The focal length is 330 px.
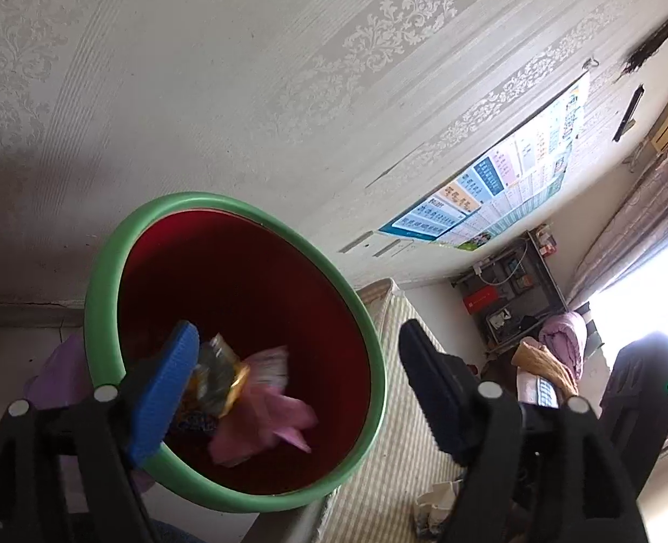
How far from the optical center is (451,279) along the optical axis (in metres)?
2.415

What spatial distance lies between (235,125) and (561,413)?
312mm

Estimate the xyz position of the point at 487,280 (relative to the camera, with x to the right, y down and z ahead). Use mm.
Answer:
(1220, 94, 2455)

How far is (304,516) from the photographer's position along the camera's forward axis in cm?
19.7

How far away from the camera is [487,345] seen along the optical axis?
2472mm

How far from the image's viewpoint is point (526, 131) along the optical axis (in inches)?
22.16

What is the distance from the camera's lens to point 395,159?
46.4cm

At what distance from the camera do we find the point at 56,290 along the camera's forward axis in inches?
14.59

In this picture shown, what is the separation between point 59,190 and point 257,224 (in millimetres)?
205

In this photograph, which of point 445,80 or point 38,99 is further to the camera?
point 445,80

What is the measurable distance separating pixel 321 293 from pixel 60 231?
30.4 centimetres

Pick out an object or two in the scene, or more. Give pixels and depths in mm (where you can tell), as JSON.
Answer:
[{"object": "shelf", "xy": [514, 289], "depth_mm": 2444}, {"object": "pink wrapper", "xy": [265, 419]}, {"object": "yellow-and-blue snack wrapper", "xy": [211, 381]}]

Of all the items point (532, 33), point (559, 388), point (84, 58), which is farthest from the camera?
point (559, 388)

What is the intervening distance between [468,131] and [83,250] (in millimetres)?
587

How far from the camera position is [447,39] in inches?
10.59

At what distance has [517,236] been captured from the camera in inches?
85.63

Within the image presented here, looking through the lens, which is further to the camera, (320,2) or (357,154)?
(357,154)

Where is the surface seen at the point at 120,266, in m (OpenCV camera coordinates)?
(-0.113, -0.001, 0.152)
